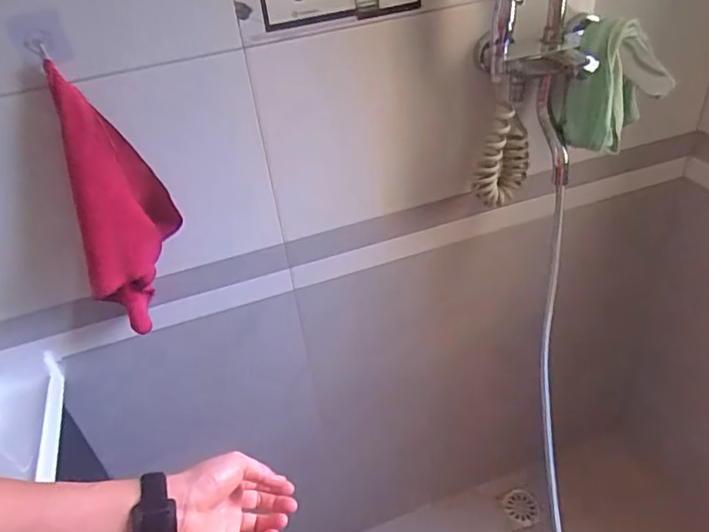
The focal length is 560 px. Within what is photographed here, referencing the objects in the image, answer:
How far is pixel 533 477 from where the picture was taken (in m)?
1.477

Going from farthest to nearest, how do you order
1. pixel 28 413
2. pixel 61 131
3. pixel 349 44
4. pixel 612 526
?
1. pixel 612 526
2. pixel 28 413
3. pixel 349 44
4. pixel 61 131

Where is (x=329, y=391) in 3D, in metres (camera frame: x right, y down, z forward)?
(-0.045, 0.229, 1.021)

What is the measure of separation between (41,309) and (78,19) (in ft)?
1.284

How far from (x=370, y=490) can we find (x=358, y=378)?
0.435 meters

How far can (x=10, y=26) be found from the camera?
0.576 metres

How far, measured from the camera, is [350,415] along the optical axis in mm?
1088

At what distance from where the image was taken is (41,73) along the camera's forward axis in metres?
0.605

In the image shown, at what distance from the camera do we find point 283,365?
0.976 meters

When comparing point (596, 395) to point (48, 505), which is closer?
point (48, 505)

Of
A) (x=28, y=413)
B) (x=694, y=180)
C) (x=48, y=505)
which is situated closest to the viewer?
(x=48, y=505)

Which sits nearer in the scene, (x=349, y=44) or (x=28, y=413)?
(x=349, y=44)

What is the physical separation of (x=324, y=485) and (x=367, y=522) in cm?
23.9

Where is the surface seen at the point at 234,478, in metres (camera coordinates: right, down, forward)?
(-0.113, 0.200, 0.528)

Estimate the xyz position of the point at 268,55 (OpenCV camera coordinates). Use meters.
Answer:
(-0.109, -0.266, 0.704)

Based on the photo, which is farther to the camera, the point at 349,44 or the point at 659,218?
the point at 659,218

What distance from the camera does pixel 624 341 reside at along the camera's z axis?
1.337 metres

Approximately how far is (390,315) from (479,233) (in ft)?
0.716

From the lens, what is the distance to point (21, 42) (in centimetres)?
58.8

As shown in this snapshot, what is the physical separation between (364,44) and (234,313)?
463mm

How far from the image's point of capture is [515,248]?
105.9 cm

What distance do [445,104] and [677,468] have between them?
103.5 centimetres

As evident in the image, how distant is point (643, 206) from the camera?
3.704 ft
